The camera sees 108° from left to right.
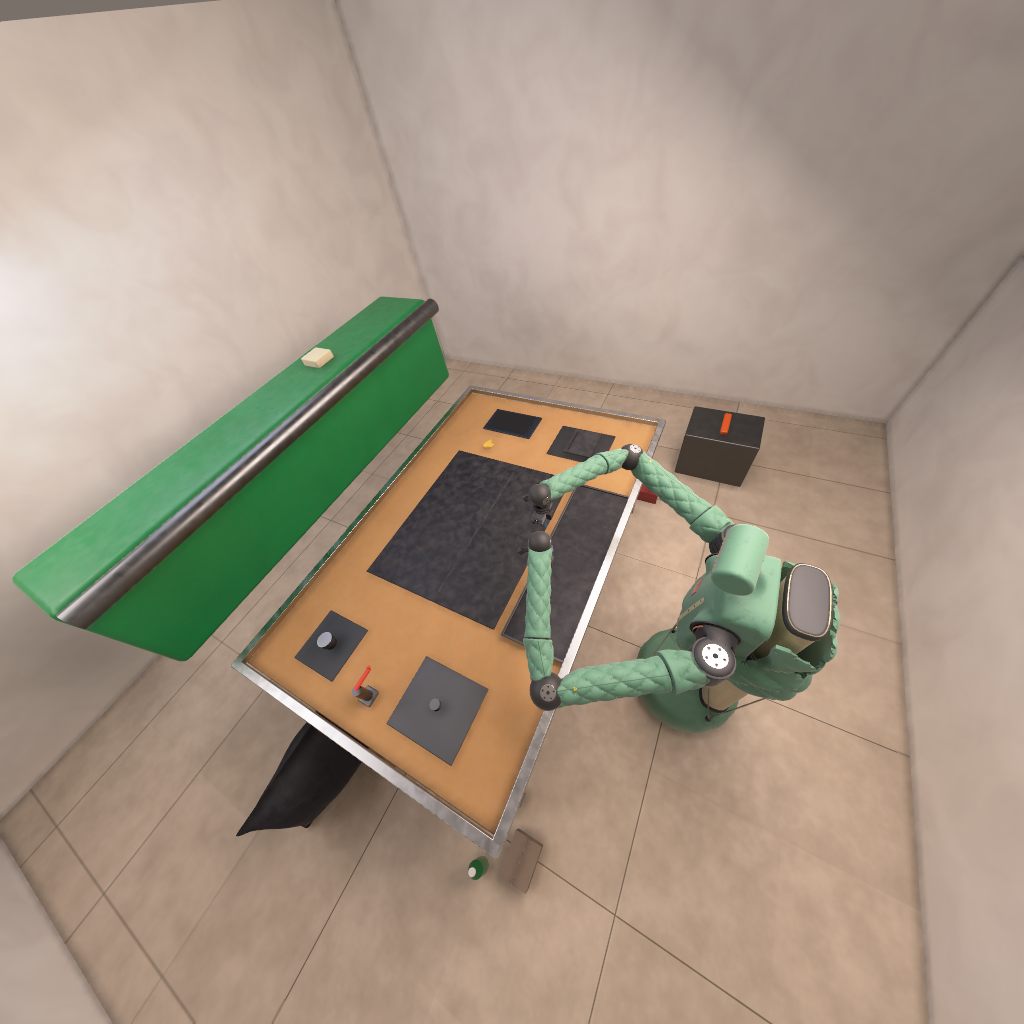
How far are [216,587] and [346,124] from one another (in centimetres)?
361.7

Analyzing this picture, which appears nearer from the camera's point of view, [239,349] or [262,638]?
[262,638]

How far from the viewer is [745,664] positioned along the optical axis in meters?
1.30

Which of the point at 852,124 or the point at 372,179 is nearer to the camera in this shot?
the point at 852,124

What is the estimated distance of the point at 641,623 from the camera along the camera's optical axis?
7.951 ft

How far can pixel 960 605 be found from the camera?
1.82 metres

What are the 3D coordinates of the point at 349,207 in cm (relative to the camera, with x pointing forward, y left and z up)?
(315.0, 137.6, 257.9)

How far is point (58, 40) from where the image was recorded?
172.8 cm

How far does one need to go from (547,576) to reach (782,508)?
240.5 cm

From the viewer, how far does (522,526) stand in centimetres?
203.6

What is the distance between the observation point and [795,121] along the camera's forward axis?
214.2 cm

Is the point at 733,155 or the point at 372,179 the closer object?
the point at 733,155

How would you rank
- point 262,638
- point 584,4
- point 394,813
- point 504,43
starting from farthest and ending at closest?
point 504,43 → point 584,4 → point 394,813 → point 262,638

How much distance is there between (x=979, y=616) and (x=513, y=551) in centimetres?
216.3

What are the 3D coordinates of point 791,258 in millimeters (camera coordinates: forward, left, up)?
(2594, -1949, 1768)

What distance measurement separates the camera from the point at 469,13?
2.40 meters

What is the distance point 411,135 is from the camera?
3.07 metres

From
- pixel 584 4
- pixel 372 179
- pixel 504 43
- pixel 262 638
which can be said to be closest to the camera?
pixel 262 638

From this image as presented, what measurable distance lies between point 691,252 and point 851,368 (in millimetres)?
1558

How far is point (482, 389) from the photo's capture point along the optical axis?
282.7 centimetres

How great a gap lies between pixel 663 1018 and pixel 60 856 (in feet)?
10.66

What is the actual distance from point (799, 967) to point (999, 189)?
3.91 meters

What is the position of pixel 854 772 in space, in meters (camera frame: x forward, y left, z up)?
(1.836, -1.691, -1.286)
